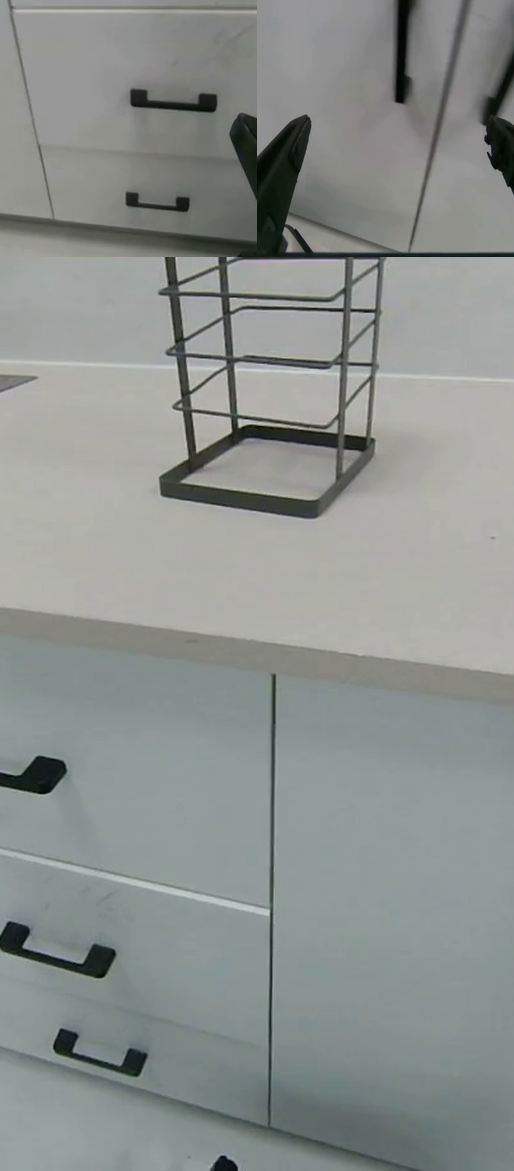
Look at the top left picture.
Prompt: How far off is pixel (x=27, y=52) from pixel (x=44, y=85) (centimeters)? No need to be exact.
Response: It's about 5 centimeters.

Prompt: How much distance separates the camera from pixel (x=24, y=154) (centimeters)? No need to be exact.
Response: It's roughly 58 centimeters from the lens.

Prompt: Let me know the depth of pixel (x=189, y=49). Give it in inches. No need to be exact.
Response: 18 inches, roughly.

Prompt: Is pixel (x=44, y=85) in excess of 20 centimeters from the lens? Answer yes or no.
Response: yes

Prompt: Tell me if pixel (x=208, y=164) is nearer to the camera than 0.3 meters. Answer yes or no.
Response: no

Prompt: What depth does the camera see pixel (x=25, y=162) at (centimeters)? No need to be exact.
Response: 59 centimeters or so.

